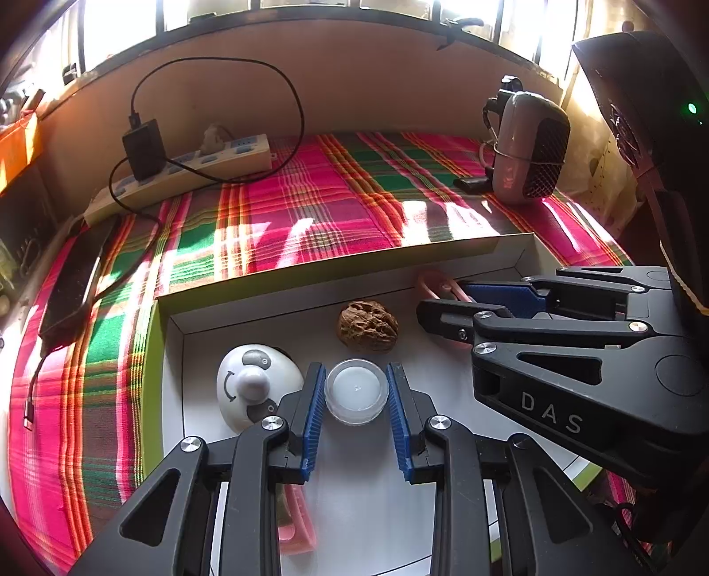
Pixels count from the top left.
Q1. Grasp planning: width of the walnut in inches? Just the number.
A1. 1.1

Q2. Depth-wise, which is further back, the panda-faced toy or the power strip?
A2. power strip

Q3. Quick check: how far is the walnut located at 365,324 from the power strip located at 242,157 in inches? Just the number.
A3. 9.5

